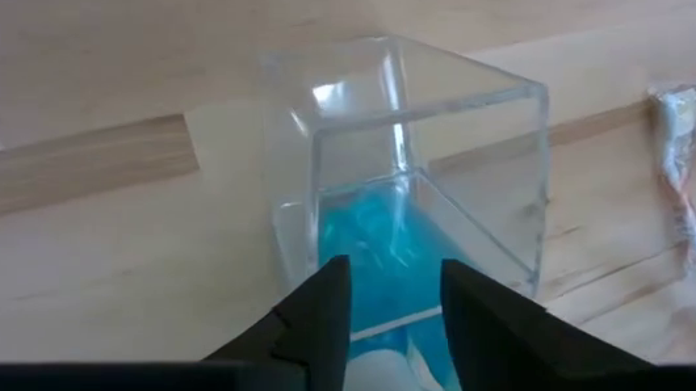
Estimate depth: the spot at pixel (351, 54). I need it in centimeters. 15 cm
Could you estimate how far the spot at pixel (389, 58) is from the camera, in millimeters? 160 mm
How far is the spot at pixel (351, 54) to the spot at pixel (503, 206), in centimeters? 12 cm
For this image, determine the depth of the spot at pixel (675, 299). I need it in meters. 0.35 m
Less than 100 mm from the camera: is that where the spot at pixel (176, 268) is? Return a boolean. False
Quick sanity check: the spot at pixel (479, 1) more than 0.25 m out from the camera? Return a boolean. False
